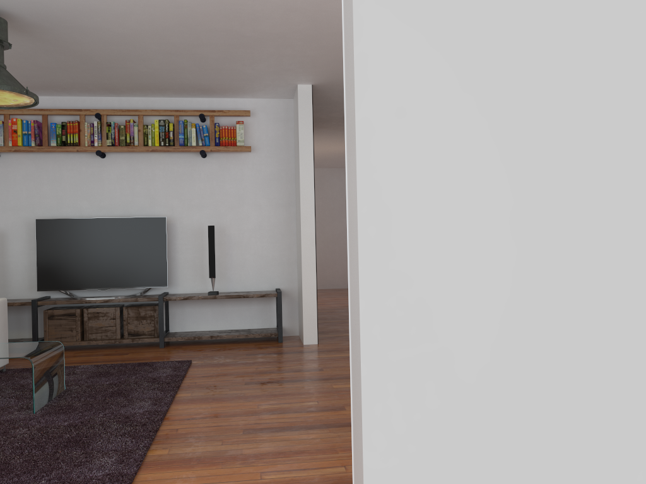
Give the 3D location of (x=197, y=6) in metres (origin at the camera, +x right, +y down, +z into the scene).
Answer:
(-0.80, -1.50, 3.56)

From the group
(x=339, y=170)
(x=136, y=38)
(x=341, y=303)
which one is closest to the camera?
(x=136, y=38)

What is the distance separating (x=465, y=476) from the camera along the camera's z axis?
96 centimetres

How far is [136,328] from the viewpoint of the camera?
5426 millimetres

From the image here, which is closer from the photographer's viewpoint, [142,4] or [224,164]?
[142,4]

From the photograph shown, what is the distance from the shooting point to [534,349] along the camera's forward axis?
3.21 ft

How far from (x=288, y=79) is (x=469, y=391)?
462cm

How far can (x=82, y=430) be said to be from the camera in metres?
2.95

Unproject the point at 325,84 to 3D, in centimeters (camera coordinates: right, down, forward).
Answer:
(2, -152, 538)

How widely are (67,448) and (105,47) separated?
2958 mm

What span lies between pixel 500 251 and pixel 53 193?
5.54m

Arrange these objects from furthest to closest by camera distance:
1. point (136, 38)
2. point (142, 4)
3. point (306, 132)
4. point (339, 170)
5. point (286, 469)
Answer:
point (339, 170) → point (306, 132) → point (136, 38) → point (142, 4) → point (286, 469)

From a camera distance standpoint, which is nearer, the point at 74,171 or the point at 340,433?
the point at 340,433

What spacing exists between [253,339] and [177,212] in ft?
5.01

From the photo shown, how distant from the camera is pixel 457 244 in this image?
0.96 meters

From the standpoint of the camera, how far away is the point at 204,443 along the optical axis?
9.11 ft

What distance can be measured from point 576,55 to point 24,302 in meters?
5.43

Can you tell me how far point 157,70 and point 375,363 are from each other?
4.51 m

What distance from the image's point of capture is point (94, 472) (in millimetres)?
2398

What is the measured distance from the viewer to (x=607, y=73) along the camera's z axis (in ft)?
3.27

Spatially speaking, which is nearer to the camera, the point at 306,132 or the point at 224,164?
the point at 306,132

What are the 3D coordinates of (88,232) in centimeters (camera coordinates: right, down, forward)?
(-229, -10, 547)

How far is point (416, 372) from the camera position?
37.4 inches
